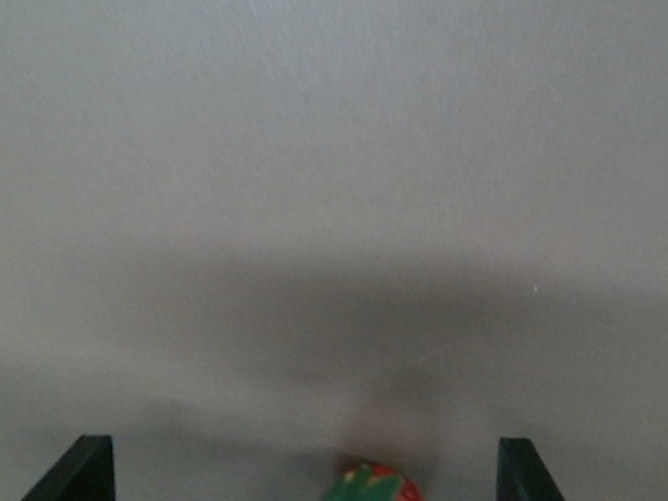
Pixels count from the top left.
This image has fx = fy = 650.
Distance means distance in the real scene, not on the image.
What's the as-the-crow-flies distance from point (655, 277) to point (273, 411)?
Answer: About 120 mm.
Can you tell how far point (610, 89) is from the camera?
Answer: About 179 mm.
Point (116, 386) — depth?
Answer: About 200 mm.
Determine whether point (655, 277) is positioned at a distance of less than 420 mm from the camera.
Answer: Yep.
